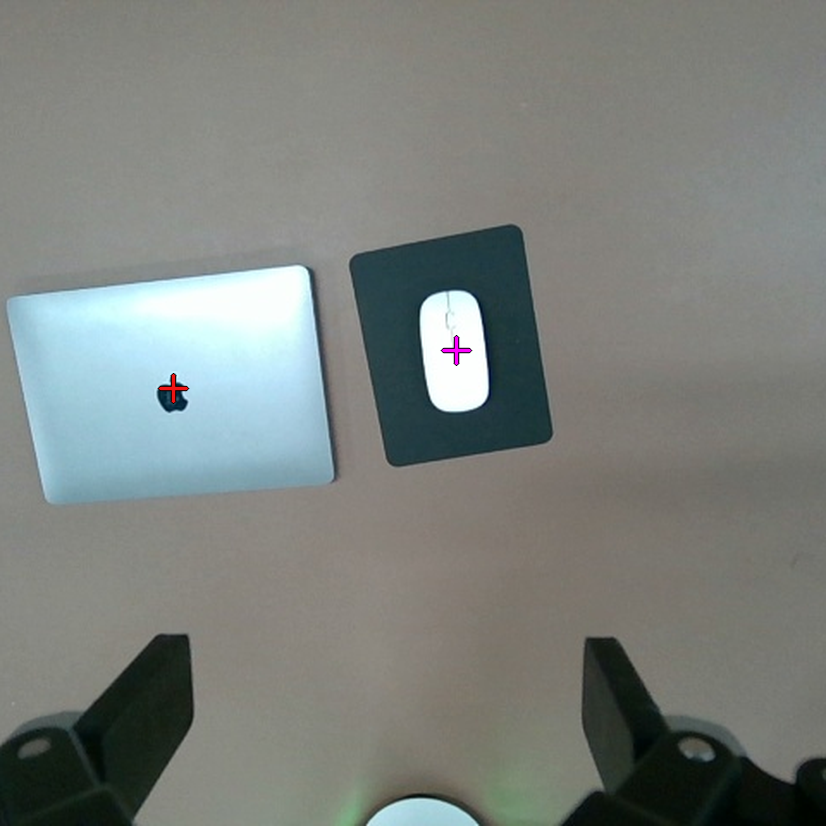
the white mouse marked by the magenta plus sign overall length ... 11.4 centimetres.
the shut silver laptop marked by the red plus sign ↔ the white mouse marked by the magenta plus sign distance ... 28.0 centimetres.
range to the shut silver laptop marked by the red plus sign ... 65.2 centimetres.
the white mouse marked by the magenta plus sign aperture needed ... 6.1 centimetres.
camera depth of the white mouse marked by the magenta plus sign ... 62.1 centimetres.
